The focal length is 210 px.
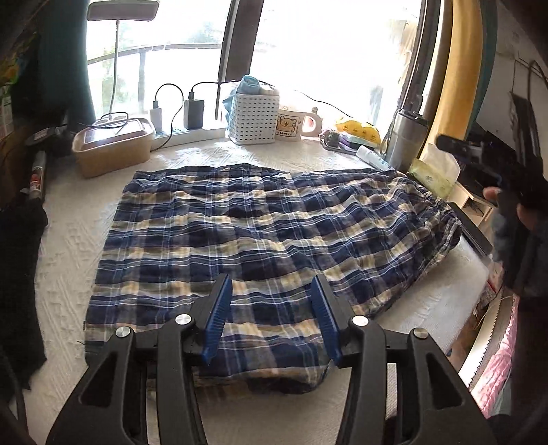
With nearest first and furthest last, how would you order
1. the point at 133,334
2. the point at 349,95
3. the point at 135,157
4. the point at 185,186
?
the point at 133,334 < the point at 185,186 < the point at 135,157 < the point at 349,95

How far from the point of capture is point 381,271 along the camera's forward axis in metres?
0.189

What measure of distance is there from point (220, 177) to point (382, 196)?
0.229 metres

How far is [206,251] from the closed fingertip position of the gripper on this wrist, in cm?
8.4

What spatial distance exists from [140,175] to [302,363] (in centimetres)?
29.2

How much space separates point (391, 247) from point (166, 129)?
0.469 metres

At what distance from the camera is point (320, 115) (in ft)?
1.788

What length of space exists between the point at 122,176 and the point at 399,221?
0.414 meters

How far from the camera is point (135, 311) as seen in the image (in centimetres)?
12.8

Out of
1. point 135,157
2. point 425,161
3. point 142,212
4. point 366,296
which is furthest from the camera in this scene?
point 425,161

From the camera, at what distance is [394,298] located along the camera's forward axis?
0.177 meters

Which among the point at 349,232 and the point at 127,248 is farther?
the point at 349,232

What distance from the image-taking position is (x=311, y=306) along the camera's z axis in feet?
0.519

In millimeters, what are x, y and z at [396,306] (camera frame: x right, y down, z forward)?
(132, 85, 187)

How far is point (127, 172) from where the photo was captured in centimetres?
29.1

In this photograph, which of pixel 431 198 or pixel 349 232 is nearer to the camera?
pixel 349 232

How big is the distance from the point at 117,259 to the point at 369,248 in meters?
0.253

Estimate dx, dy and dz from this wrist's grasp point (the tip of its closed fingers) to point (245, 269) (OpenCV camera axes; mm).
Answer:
(-23, 1, 46)

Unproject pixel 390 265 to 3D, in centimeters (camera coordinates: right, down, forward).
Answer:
(12.2, 4.0, 19.4)

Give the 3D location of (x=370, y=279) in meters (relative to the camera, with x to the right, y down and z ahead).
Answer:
(0.092, 0.050, 0.181)

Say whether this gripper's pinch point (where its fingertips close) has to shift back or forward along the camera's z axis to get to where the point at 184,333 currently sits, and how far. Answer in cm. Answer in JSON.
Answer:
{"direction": "back", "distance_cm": 6.2}

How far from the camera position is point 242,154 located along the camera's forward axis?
0.392 metres

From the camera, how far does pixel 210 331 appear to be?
0.074 meters

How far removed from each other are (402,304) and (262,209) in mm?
193

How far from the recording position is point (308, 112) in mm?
480

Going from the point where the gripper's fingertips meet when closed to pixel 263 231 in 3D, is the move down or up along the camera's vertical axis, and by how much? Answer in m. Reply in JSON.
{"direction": "up", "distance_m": 0.030}

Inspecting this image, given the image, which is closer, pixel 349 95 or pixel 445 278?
pixel 445 278
